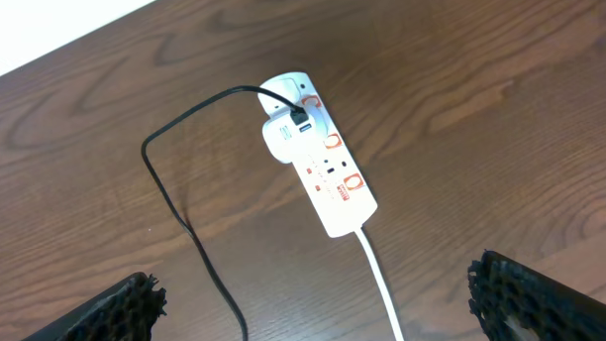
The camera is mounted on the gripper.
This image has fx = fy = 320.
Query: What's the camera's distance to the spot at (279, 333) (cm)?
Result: 37
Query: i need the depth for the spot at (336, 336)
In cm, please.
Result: 36
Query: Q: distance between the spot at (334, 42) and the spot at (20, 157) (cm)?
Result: 46
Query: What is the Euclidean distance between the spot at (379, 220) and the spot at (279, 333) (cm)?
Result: 17
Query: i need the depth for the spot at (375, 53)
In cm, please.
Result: 42
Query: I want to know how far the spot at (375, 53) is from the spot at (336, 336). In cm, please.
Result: 35
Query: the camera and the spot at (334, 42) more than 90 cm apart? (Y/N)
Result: N
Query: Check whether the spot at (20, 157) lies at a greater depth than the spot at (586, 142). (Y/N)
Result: Y
